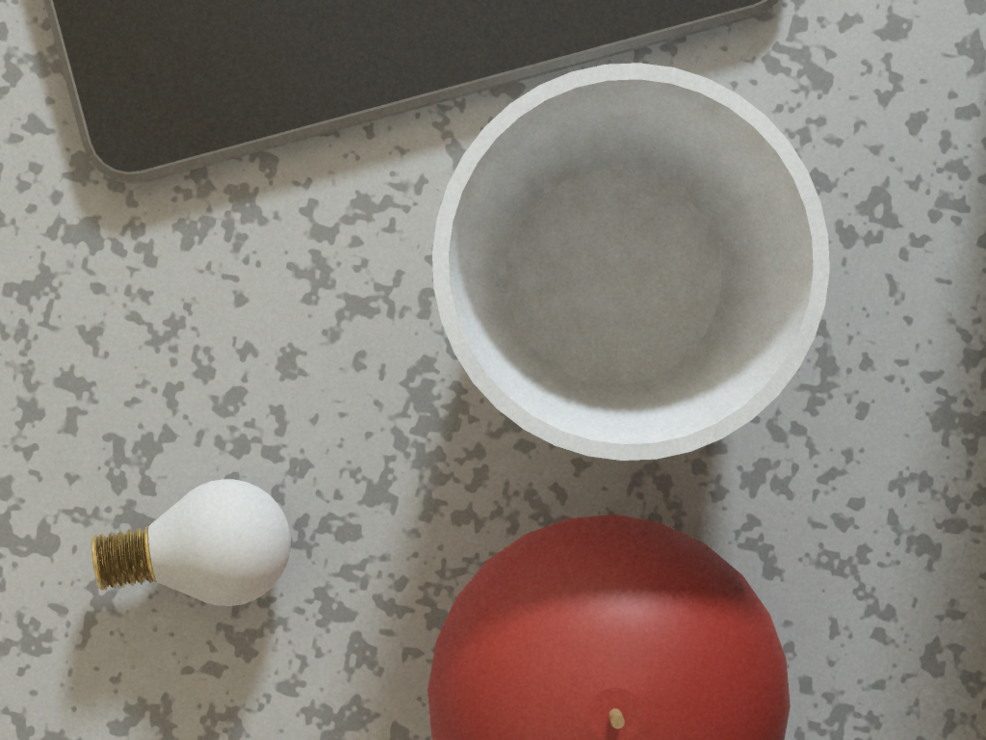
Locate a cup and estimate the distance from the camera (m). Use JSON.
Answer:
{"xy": [631, 261], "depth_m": 0.582}

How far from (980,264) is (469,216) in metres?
0.124

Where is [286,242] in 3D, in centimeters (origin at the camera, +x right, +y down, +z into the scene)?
(-4.4, -2.7, 58.6)

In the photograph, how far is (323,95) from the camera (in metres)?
0.578

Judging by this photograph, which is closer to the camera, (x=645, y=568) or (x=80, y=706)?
(x=645, y=568)

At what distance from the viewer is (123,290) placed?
58.6 cm

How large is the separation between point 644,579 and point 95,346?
0.134 metres

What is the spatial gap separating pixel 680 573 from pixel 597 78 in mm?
96

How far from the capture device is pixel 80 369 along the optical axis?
0.586 meters

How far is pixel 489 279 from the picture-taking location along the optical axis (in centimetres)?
55.8

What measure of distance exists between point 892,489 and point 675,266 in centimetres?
6.6

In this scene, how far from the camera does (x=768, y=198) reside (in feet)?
1.743

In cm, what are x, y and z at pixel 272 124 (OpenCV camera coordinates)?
(-4.6, -5.1, 57.8)

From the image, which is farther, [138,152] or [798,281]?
[138,152]

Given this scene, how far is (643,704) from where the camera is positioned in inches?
20.45

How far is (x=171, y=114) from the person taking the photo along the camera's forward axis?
578mm

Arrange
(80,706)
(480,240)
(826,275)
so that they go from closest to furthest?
(826,275)
(480,240)
(80,706)

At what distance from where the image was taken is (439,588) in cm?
58.6
